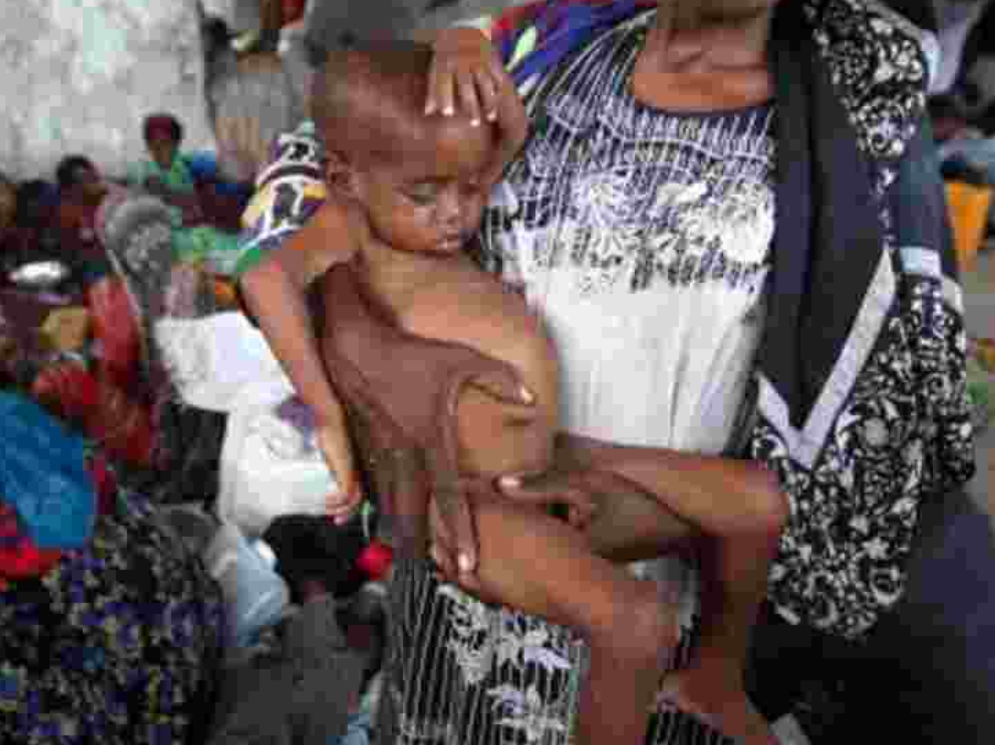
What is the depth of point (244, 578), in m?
2.883
